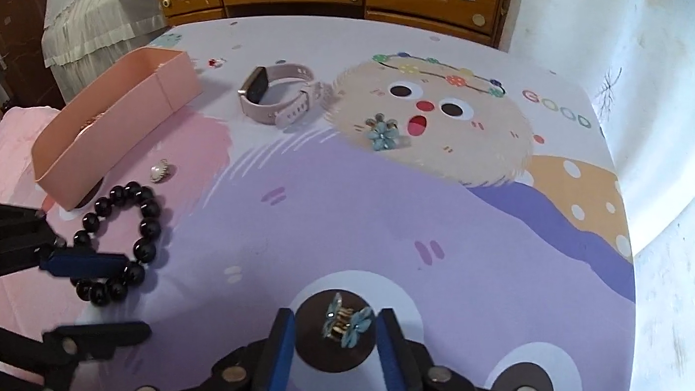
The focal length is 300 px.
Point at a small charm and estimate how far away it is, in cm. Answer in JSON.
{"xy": [384, 133], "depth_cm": 18.4}
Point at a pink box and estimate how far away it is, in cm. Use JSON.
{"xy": [151, 81], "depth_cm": 19.9}
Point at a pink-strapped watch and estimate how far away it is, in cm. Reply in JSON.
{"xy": [280, 115], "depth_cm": 19.5}
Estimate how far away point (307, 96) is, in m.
0.20
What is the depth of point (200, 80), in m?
0.26
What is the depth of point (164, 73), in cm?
20.4
